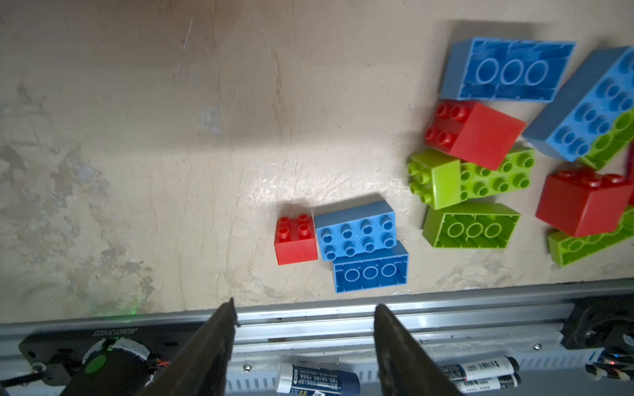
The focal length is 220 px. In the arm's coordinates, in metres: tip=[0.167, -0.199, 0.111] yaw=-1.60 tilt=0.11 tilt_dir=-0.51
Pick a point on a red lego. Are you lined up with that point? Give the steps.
Red lego: pixel (474, 132)
Where the gripper would land: (295, 209)
Offset right in the picture ~ 0.113 m
Offset up in the picture ~ 0.064 m
Picture right, in the arm's axes = (cos(yaw), sin(yaw)) = (cos(-1.60), sin(-1.60)) = (-0.029, -1.000)
Picture up, in the arm's axes = (-sin(yaw), cos(yaw)) = (1.000, -0.029)
Move = offset right * picture right + offset up * picture up = 0.113 * (-0.029, -1.000) + 0.064 * (1.000, -0.029) = (0.061, -0.115) m
New position = tip + move = (0.167, -0.199) + (0.061, -0.115) = (0.228, -0.314) m
Length of the move = sqrt(0.061**2 + (-0.115)**2) = 0.130 m
Lined up (within 0.02 m)? 0.130 >= 0.02, so no
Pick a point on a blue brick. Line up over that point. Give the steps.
Blue brick: pixel (496, 69)
Where the gripper would land: (295, 209)
Offset right in the picture ~ 0.123 m
Offset up in the picture ~ 0.099 m
Picture right, in the arm's axes = (cos(yaw), sin(yaw)) = (cos(-1.60), sin(-1.60)) = (-0.029, -1.000)
Picture up, in the arm's axes = (-sin(yaw), cos(yaw)) = (1.000, -0.029)
Move = offset right * picture right + offset up * picture up = 0.123 * (-0.029, -1.000) + 0.099 * (1.000, -0.029) = (0.095, -0.126) m
New position = tip + move = (0.167, -0.199) + (0.095, -0.126) = (0.262, -0.325) m
Length of the move = sqrt(0.095**2 + (-0.126)**2) = 0.158 m
Lined up before moving (within 0.02 m)? 0.158 >= 0.02, so no
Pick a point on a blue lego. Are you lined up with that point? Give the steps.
Blue lego: pixel (357, 230)
Where the gripper would land: (295, 209)
Offset right in the picture ~ 0.049 m
Offset up in the picture ~ -0.010 m
Picture right, in the arm's axes = (cos(yaw), sin(yaw)) = (cos(-1.60), sin(-1.60)) = (-0.029, -1.000)
Picture up, in the arm's axes = (-sin(yaw), cos(yaw)) = (1.000, -0.029)
Move = offset right * picture right + offset up * picture up = 0.049 * (-0.029, -1.000) + (-0.010) * (1.000, -0.029) = (-0.011, -0.049) m
New position = tip + move = (0.167, -0.199) + (-0.011, -0.049) = (0.156, -0.248) m
Length of the move = sqrt((-0.011)**2 + (-0.049)**2) = 0.050 m
Lined up (within 0.02 m)? 0.050 >= 0.02, so no
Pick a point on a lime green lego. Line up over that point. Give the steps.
Lime green lego: pixel (476, 226)
Where the gripper would land: (295, 209)
Offset right in the picture ~ 0.150 m
Offset up in the picture ~ -0.009 m
Picture right, in the arm's axes = (cos(yaw), sin(yaw)) = (cos(-1.60), sin(-1.60)) = (-0.029, -1.000)
Picture up, in the arm's axes = (-sin(yaw), cos(yaw)) = (1.000, -0.029)
Move = offset right * picture right + offset up * picture up = 0.150 * (-0.029, -1.000) + (-0.009) * (1.000, -0.029) = (-0.013, -0.150) m
New position = tip + move = (0.167, -0.199) + (-0.013, -0.150) = (0.154, -0.349) m
Length of the move = sqrt((-0.013)**2 + (-0.150)**2) = 0.151 m
Lined up before moving (within 0.02 m)? 0.151 >= 0.02, so no
